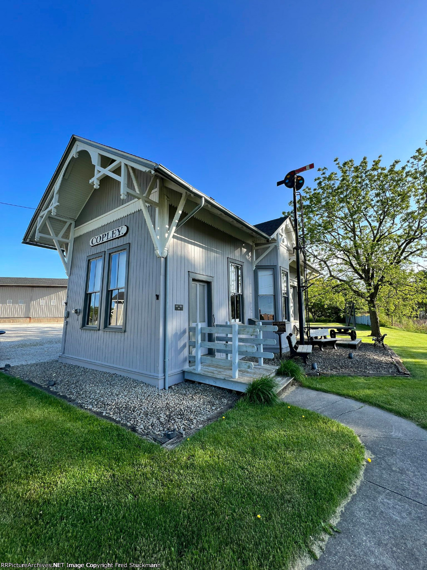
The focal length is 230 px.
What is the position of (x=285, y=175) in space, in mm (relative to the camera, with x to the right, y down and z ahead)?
(2638, -3999, 8383)

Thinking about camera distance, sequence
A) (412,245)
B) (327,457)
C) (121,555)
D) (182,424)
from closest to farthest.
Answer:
(121,555), (327,457), (182,424), (412,245)

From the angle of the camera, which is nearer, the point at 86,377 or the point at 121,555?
the point at 121,555

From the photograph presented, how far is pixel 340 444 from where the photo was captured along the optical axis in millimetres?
2910

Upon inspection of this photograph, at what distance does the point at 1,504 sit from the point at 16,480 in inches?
12.1

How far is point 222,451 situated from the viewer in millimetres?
2732

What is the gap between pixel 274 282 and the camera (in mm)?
9359

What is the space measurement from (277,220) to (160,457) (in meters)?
10.1

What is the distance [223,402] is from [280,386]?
1.27 m

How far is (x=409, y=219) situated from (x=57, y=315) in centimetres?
3619

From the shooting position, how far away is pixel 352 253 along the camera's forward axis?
526 inches

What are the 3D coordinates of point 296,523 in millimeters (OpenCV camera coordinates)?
(641, 1848, 1781)

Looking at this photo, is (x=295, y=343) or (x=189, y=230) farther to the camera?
(x=295, y=343)

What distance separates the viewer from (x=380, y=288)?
13.0 metres

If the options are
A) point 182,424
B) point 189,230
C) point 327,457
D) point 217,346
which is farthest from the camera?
point 189,230

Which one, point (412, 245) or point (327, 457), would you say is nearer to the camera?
point (327, 457)

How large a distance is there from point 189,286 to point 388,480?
188 inches

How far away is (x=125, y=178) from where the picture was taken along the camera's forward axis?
4785 mm

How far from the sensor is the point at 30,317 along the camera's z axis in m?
28.4

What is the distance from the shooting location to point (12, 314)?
91.8 ft

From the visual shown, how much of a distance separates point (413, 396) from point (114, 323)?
22.9 ft

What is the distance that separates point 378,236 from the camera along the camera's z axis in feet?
43.2

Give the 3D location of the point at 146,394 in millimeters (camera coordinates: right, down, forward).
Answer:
(-1353, 2222, 4676)
